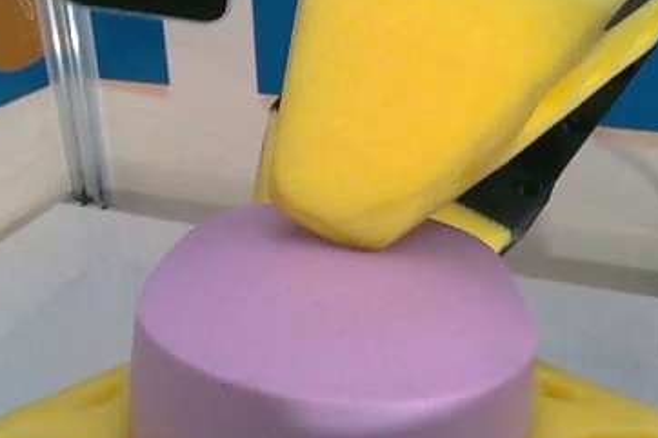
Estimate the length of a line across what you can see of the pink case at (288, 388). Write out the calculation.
Real size ≈ 3.6 cm
Endpoints: (131, 388), (531, 388)
Apparent size = 531 − 131 = 400 px
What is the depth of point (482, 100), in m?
0.07
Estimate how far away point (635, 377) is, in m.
0.52
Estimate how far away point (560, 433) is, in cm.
6.9
